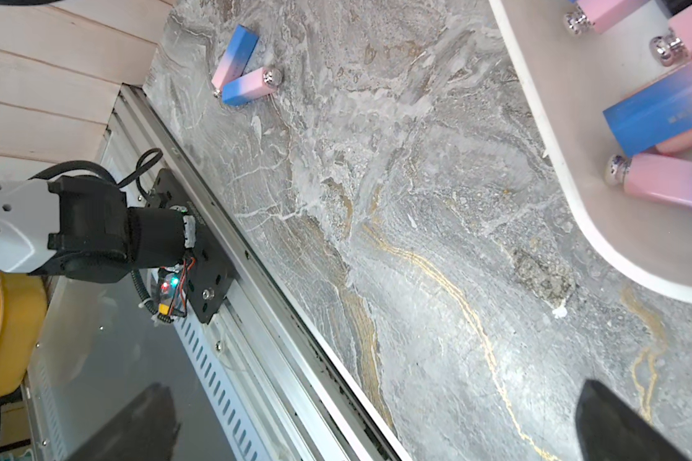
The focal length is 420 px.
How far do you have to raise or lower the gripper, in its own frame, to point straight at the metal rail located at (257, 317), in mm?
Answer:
The up/down move of the end effector in its own frame that lines it up with the metal rail located at (257, 317) is 210 millimeters down.
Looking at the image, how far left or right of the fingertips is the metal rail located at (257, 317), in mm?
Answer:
123 millimeters to the left to line up with the metal rail located at (257, 317).
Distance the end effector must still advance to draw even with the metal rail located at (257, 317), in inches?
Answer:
Looks like 9.4 inches.
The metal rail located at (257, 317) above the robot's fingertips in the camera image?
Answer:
Yes.
